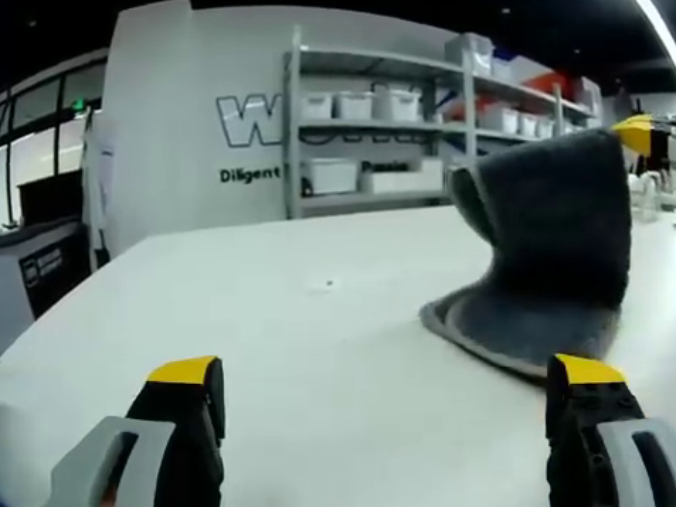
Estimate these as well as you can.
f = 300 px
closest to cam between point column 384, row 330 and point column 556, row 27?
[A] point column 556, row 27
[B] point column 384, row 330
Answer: [B] point column 384, row 330
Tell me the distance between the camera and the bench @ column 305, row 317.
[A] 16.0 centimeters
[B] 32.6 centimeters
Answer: [B] 32.6 centimeters
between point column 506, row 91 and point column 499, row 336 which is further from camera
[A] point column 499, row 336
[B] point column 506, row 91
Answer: [B] point column 506, row 91
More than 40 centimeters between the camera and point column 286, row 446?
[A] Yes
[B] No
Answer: [B] No
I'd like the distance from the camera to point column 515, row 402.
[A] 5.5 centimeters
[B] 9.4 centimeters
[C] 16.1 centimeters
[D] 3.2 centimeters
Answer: [C] 16.1 centimeters
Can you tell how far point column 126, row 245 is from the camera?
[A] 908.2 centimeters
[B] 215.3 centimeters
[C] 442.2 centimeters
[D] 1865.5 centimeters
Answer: [B] 215.3 centimeters
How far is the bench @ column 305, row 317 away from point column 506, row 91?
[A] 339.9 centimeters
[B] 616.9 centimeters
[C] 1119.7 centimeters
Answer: [A] 339.9 centimeters
